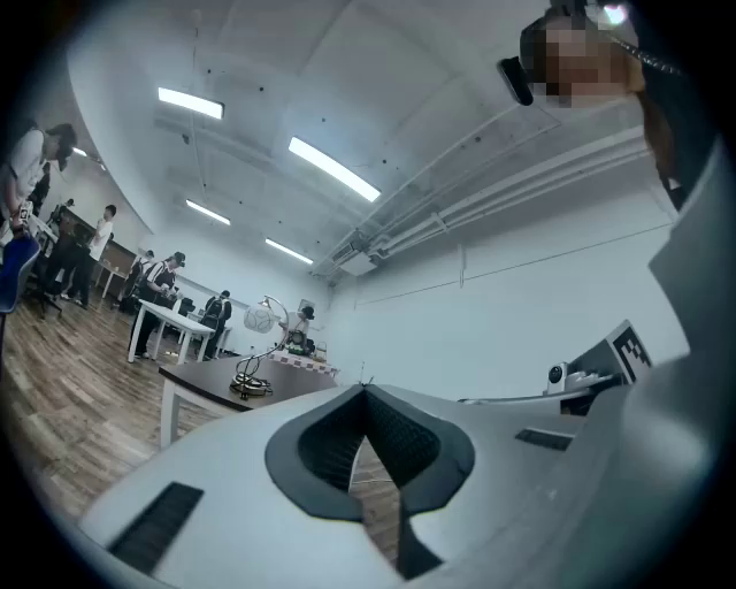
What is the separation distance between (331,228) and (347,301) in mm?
1823

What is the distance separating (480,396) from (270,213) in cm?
475.1

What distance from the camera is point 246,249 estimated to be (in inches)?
171.58

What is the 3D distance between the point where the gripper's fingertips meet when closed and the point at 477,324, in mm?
1959

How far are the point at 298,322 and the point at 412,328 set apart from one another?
6.431 feet

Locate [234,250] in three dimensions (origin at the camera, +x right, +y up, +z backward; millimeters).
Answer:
(-3764, 1268, -4141)

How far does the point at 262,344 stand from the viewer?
4.315 m

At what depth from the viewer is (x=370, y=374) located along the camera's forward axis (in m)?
2.700

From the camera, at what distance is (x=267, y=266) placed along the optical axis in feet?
15.296

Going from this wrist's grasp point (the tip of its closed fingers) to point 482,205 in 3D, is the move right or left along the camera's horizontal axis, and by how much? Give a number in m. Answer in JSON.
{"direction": "right", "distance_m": 1.278}

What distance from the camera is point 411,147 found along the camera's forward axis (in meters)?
1.892

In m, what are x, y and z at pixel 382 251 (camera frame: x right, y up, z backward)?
(0.274, 0.768, -2.996)

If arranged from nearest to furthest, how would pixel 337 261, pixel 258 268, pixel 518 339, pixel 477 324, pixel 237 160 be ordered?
1. pixel 518 339
2. pixel 477 324
3. pixel 237 160
4. pixel 337 261
5. pixel 258 268

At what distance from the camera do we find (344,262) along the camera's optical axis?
142.43 inches

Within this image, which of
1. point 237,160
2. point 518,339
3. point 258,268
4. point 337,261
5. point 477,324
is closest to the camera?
point 518,339

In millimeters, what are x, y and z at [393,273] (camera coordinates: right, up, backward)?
(510, 408, -3225)

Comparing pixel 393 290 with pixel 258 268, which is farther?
pixel 258 268

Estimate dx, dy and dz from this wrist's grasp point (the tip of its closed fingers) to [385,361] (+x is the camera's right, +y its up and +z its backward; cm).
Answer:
(28.4, -97.9, -244.5)

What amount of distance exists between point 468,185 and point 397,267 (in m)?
1.823

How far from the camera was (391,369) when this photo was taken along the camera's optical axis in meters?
2.393

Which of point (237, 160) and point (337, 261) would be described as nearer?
point (237, 160)

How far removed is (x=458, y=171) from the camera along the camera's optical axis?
6.657 feet

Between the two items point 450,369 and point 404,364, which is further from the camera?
point 404,364

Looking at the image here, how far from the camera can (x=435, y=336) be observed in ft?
6.715

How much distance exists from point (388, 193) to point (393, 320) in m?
2.108

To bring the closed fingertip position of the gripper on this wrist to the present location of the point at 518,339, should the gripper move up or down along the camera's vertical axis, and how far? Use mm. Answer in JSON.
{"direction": "down", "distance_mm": 362}

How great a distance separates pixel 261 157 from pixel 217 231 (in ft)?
10.345
